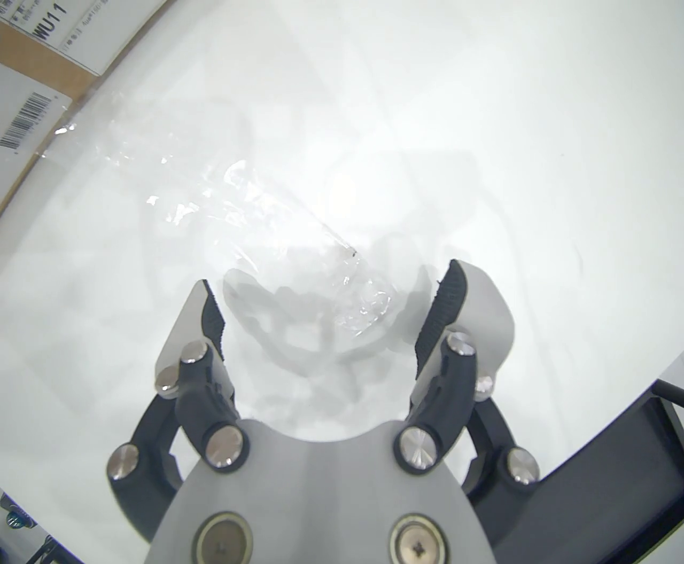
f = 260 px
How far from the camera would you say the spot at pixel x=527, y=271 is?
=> about 128 mm
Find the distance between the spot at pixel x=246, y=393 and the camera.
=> about 142 mm
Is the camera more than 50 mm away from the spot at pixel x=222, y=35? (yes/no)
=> yes
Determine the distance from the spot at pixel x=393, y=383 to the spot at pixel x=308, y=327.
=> about 57 mm
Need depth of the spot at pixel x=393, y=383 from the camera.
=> about 139 mm
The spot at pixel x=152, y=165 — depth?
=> about 127 mm
